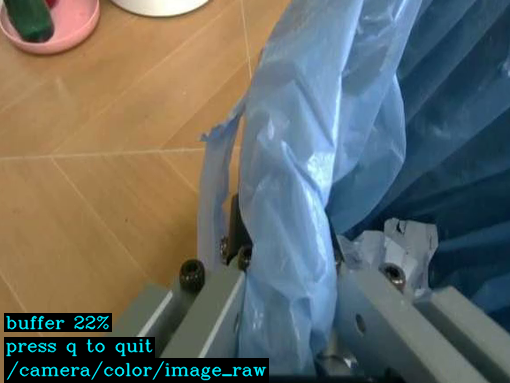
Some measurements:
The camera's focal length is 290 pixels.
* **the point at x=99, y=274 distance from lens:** 0.429 m
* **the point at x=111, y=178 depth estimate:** 0.498 m
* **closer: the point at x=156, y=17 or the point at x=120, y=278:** The point at x=120, y=278
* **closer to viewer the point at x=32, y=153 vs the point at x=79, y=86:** The point at x=32, y=153
